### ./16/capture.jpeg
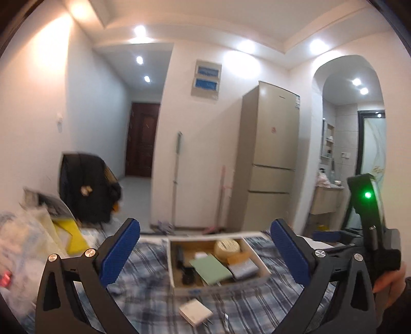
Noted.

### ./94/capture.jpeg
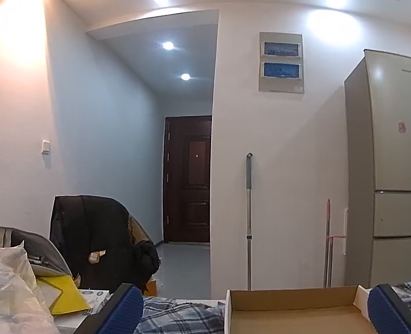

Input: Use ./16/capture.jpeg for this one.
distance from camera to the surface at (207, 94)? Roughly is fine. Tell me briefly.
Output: Somewhere near 168 cm.
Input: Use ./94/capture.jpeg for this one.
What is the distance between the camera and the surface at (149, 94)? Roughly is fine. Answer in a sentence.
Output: The camera is 400 cm from the surface at (149, 94).
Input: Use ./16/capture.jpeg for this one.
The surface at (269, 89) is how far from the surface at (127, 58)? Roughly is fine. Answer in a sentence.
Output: My estimate is 233 cm.
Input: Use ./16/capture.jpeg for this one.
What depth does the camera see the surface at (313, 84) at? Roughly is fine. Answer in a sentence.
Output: It's about 142 cm away.
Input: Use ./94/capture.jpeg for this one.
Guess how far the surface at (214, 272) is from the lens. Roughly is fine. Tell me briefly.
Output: Around 177 cm.
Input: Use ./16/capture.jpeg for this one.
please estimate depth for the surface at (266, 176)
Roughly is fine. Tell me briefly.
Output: Roughly 143 cm.
